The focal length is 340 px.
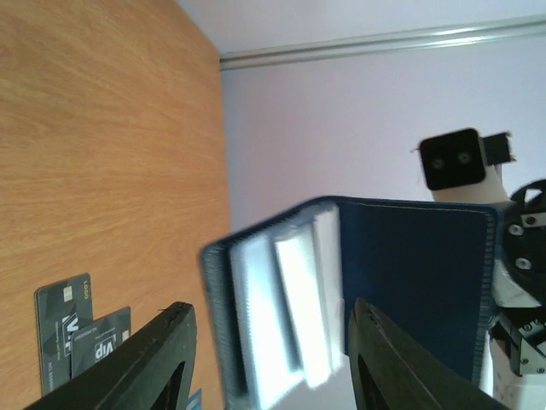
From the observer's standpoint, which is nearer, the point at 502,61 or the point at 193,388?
the point at 193,388

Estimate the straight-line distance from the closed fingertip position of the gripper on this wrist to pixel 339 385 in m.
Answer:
0.791

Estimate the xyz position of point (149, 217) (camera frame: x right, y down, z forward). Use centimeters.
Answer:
(-14.4, 1.8, 39.7)

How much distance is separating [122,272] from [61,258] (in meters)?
0.082

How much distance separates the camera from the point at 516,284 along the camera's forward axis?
196 millimetres

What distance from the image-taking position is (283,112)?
727 millimetres

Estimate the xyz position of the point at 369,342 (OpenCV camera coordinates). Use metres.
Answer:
(0.024, 0.034, 0.081)

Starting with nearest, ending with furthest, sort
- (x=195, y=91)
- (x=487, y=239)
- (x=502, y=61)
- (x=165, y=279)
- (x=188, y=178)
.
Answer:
(x=487, y=239)
(x=165, y=279)
(x=188, y=178)
(x=195, y=91)
(x=502, y=61)

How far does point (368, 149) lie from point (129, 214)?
0.516 m

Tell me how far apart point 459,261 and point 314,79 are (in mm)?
636

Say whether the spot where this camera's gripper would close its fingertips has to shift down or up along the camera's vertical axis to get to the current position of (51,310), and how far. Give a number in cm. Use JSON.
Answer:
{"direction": "down", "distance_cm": 4.7}

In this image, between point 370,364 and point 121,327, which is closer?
point 370,364

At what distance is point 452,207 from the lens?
0.145 metres

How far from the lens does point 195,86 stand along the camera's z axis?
0.559m

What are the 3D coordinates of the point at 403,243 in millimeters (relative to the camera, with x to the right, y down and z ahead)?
(63, 19, 156)

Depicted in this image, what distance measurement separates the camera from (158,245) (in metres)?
0.412

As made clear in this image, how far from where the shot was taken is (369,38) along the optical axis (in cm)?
66.9

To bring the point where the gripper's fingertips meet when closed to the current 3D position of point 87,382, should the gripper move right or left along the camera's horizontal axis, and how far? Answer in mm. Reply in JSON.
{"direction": "left", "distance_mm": 31}

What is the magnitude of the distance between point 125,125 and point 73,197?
0.366 feet

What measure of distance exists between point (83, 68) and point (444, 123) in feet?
2.124

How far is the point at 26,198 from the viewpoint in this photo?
0.769 feet

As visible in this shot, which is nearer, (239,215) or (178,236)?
(178,236)

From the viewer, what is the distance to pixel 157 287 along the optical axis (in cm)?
40.5

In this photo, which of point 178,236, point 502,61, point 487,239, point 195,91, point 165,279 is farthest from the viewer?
point 502,61

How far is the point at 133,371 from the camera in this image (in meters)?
0.060

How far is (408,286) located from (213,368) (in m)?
0.515

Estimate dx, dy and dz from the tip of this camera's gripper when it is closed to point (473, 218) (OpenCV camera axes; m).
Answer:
(0.086, -0.027, 0.047)
